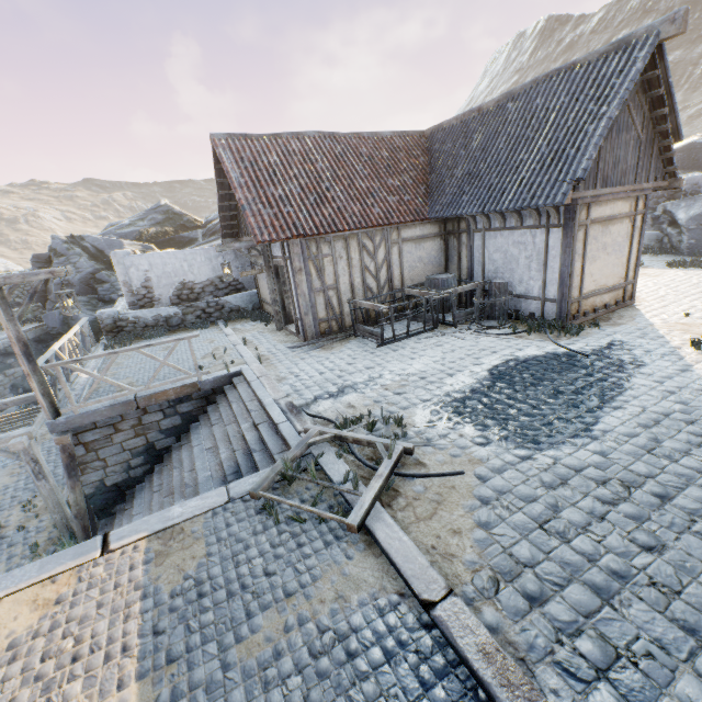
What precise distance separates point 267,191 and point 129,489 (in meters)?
8.38

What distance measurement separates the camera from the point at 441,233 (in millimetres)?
11336

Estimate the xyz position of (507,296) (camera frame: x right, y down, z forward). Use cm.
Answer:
(399, -139, 896)

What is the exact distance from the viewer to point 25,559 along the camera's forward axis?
8188 millimetres

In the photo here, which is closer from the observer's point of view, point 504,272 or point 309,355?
point 309,355

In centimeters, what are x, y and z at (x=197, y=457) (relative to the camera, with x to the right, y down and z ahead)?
(-320, 223, 733)

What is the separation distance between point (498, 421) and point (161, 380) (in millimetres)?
7875

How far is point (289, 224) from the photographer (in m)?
9.20

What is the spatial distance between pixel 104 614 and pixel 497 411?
540 cm

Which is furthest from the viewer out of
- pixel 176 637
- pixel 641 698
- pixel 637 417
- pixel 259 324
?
pixel 259 324

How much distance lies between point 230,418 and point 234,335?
16.2 feet

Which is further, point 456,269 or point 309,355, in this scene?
point 456,269

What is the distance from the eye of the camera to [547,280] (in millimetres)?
8867

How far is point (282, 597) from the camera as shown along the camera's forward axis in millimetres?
3217

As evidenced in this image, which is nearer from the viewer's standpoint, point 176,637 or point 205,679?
point 205,679

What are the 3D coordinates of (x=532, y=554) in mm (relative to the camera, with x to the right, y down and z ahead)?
(1693, 1898, 3273)

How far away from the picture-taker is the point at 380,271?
419 inches

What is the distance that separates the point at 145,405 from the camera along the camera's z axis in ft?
26.5

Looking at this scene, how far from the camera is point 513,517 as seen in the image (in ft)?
12.1

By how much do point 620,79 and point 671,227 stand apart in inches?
499

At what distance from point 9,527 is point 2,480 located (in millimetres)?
3086

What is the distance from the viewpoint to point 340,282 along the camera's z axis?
400 inches

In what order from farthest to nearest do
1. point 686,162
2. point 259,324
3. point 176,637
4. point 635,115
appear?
point 686,162 > point 259,324 > point 635,115 > point 176,637
